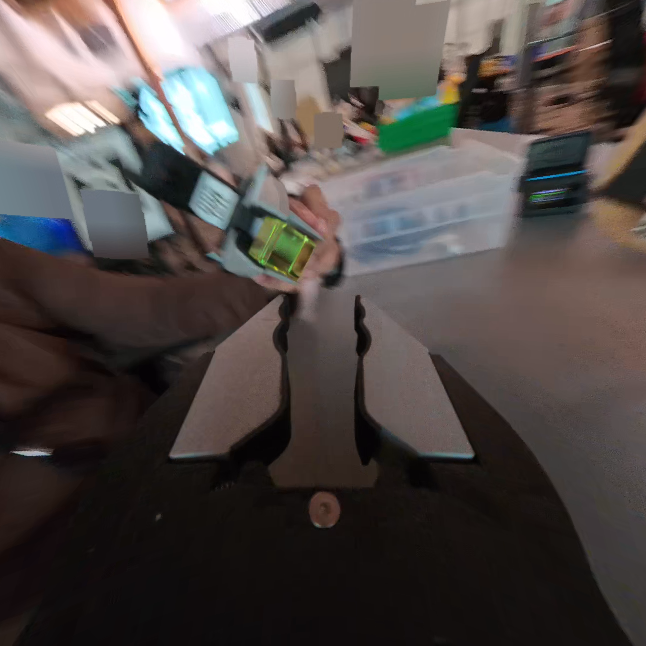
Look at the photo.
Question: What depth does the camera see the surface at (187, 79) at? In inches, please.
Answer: 179.4 inches.

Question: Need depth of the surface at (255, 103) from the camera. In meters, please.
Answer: 4.896 meters.

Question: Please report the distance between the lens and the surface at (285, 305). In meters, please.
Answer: 0.124 meters.

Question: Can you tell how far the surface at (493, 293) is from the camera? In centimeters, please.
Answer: 29.6 centimeters.

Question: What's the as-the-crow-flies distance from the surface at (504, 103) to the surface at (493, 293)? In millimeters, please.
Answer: 4480 millimeters.

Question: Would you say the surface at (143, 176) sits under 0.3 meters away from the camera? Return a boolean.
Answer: True

